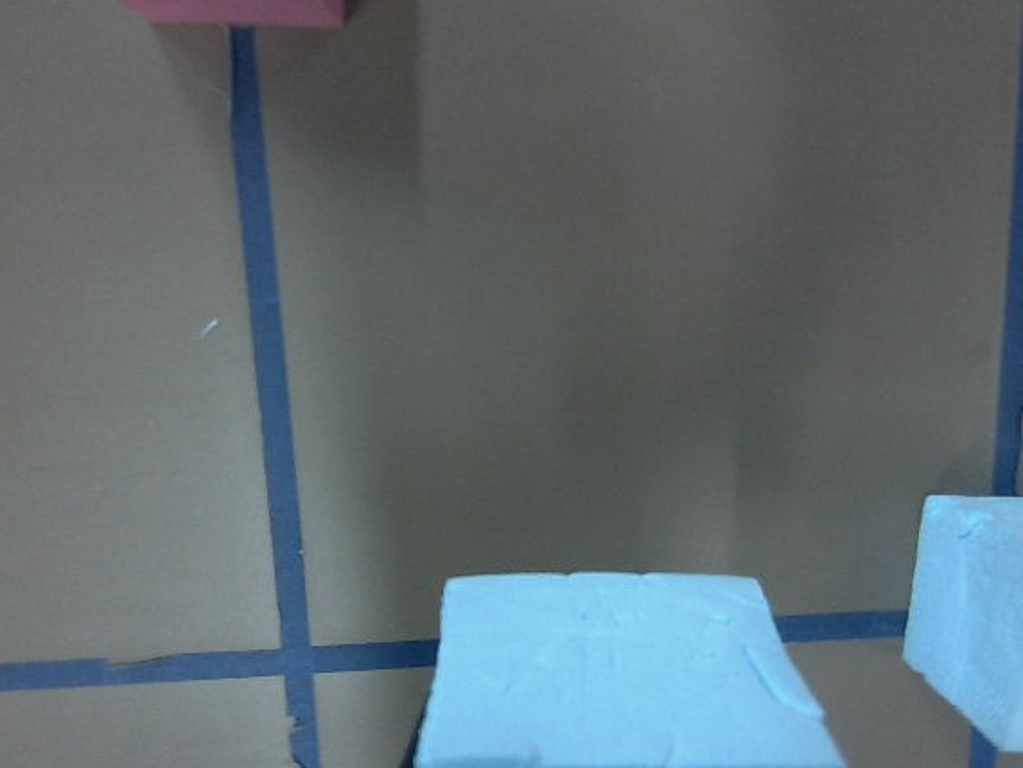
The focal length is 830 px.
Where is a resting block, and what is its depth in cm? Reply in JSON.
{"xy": [1020, 619], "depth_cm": 23.0}
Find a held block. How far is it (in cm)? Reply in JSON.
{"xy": [625, 691], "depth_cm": 12.7}
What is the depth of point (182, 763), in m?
0.291
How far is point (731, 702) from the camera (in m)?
0.125
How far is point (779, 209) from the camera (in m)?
0.262
